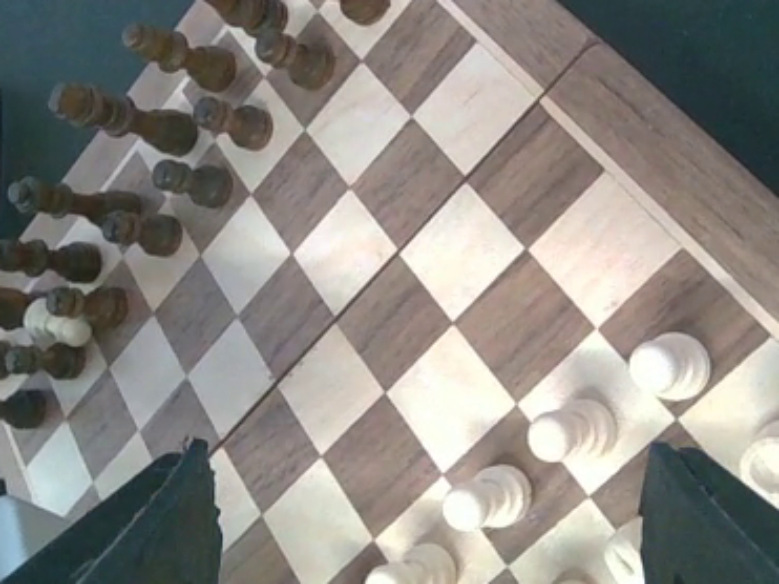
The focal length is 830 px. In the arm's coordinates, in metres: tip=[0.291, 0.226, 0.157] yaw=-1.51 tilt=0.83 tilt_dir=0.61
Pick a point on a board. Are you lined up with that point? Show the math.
Board: pixel (452, 242)
Going straight down, the gripper lands at: (704, 437)
Offset right in the picture: about -0.062 m
Offset up in the picture: about 0.056 m
Picture right, in the arm's axes = (cos(yaw), sin(yaw)) = (cos(-1.51), sin(-1.51)) = (0.061, -0.998)
Picture up, in the arm's axes = (-sin(yaw), cos(yaw)) = (0.998, 0.061)
Move = offset right * picture right + offset up * picture up = -0.062 * (0.061, -0.998) + 0.056 * (0.998, 0.061) = (0.052, 0.065) m
New position = tip + move = (0.291, 0.226) + (0.052, 0.065) = (0.343, 0.291) m
Distance to move = sqrt(0.052^2 + 0.065^2) = 0.083 m
Lined up (within 0.02 m)? 0.083 >= 0.02, so no
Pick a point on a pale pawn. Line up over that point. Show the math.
Pale pawn: pixel (574, 431)
Going straight down, the gripper lands at: (704, 437)
Offset right in the picture: about -0.020 m
Offset up in the picture: about 0.003 m
Picture right, in the arm's axes = (cos(yaw), sin(yaw)) = (cos(-1.51), sin(-1.51)) = (0.061, -0.998)
Picture up, in the arm's axes = (-sin(yaw), cos(yaw)) = (0.998, 0.061)
Move = offset right * picture right + offset up * picture up = -0.020 * (0.061, -0.998) + 0.003 * (0.998, 0.061) = (0.002, 0.020) m
New position = tip + move = (0.291, 0.226) + (0.002, 0.020) = (0.293, 0.246) m
Distance to move = sqrt(0.002^2 + 0.020^2) = 0.02010 m
Lined up before the move (within 0.02 m)? 0.02010 >= 0.02, so no
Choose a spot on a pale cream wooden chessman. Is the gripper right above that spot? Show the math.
Pale cream wooden chessman: pixel (420, 578)
Going straight down, the gripper lands at: (704, 437)
Offset right in the picture: about -0.067 m
Offset up in the picture: about -0.036 m
Picture right, in the arm's axes = (cos(yaw), sin(yaw)) = (cos(-1.51), sin(-1.51)) = (0.061, -0.998)
Picture up, in the arm's axes = (-sin(yaw), cos(yaw)) = (0.998, 0.061)
Move = offset right * picture right + offset up * picture up = -0.067 * (0.061, -0.998) + (-0.036) * (0.998, 0.061) = (-0.040, 0.065) m
New position = tip + move = (0.291, 0.226) + (-0.040, 0.065) = (0.251, 0.291) m
Distance to move = sqrt((-0.040)^2 + 0.065^2) = 0.076 m
Lined up (within 0.02 m)? 0.076 >= 0.02, so no
